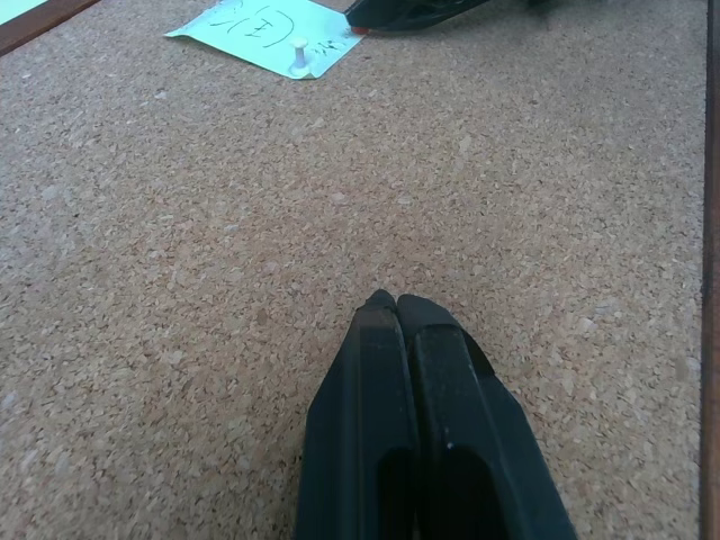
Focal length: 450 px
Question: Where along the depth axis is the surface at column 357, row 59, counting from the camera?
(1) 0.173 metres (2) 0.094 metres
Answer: (1)

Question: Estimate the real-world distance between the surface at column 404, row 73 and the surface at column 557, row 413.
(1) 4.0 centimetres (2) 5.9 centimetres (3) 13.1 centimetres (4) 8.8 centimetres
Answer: (3)

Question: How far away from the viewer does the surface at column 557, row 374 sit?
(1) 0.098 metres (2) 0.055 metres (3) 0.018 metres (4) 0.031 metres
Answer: (1)

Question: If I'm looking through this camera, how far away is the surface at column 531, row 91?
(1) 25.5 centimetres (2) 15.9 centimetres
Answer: (2)

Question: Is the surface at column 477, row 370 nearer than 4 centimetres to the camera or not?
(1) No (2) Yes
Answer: (1)

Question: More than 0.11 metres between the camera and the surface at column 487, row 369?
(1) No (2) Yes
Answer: (1)

